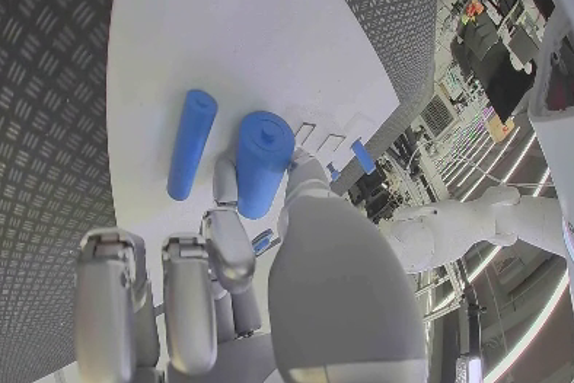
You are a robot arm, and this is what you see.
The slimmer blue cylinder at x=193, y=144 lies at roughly 3.4 in from the camera.
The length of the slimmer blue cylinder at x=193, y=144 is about 2.1 in.
